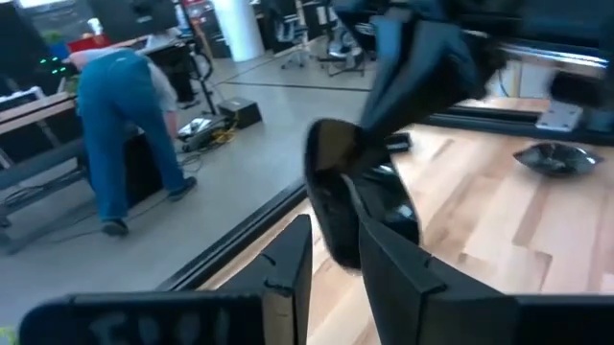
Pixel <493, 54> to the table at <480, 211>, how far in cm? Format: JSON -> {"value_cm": 33.9}
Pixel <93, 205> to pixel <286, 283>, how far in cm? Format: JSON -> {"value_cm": 319.1}
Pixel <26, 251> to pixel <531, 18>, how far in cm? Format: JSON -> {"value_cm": 310.7}
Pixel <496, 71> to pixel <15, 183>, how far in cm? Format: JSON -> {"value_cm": 321.9}
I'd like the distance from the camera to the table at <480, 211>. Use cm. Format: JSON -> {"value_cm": 44.5}
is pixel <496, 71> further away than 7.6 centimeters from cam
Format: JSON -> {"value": true}
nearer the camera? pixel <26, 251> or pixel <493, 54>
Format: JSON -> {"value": "pixel <493, 54>"}
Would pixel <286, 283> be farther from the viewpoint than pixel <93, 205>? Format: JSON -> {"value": false}
